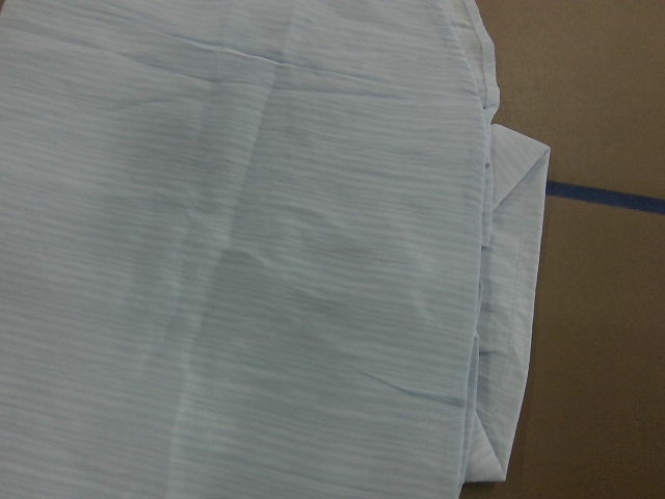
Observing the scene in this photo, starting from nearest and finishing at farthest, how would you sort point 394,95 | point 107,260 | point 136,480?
1. point 136,480
2. point 107,260
3. point 394,95

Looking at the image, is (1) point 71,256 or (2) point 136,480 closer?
(2) point 136,480

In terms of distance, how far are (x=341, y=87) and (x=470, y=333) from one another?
178 mm

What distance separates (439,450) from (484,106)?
0.21 metres

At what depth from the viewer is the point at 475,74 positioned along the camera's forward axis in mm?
319

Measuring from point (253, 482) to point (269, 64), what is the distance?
0.856ft

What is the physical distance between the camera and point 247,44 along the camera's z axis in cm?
33.2

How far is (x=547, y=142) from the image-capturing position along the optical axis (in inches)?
12.25

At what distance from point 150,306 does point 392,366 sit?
0.15 m

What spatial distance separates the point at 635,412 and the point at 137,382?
0.931 feet

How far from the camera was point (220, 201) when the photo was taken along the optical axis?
0.975ft

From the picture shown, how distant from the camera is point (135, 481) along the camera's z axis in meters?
0.27

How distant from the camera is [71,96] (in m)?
0.32

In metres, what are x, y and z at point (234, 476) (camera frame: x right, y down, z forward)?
(-0.055, 0.126, 0.265)

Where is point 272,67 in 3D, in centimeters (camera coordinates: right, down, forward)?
(-4.1, -12.3, 32.6)

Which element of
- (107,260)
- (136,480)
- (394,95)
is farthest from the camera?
(394,95)

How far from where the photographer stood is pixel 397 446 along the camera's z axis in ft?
0.87

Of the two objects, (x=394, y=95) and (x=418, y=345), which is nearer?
(x=418, y=345)

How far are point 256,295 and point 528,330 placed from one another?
161 millimetres

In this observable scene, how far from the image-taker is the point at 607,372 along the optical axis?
275 millimetres

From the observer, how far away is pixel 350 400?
0.27 m

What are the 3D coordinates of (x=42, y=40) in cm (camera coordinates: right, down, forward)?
(-20.3, -14.5, 33.3)

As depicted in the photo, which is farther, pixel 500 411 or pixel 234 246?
pixel 234 246
